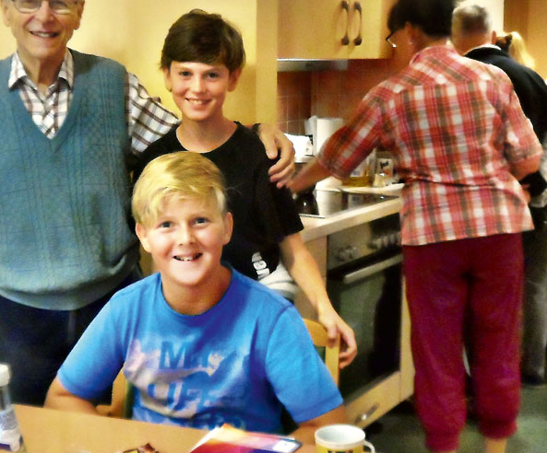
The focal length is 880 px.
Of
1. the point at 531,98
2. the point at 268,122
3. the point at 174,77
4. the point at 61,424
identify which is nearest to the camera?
the point at 61,424

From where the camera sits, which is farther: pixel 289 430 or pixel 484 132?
pixel 484 132

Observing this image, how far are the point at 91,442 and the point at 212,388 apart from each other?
24cm

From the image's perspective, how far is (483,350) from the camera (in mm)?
2215

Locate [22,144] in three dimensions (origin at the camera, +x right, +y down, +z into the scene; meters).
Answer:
(-0.49, -0.16, 1.72)

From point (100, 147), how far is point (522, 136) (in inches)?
42.0

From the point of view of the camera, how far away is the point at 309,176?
2264 mm

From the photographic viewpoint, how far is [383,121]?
84.8 inches

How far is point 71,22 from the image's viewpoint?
1718mm

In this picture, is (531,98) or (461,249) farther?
(531,98)

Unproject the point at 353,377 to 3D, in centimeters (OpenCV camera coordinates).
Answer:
(23, 44, 256)

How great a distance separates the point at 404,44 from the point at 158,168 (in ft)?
3.68

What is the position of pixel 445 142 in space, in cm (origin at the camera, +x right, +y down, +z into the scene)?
(41, -20, 211)

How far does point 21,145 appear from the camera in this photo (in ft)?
5.63

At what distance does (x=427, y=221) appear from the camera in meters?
2.15

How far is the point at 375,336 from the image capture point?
8.79 ft

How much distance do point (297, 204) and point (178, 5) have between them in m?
0.70

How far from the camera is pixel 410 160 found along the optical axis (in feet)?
7.09

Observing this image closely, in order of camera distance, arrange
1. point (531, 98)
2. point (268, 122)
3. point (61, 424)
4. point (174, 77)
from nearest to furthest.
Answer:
point (61, 424) → point (174, 77) → point (268, 122) → point (531, 98)

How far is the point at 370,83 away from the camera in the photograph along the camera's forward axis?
10.5 feet

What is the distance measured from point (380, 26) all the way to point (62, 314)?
5.24ft

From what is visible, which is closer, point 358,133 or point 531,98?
point 358,133

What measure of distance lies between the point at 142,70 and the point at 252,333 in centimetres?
95
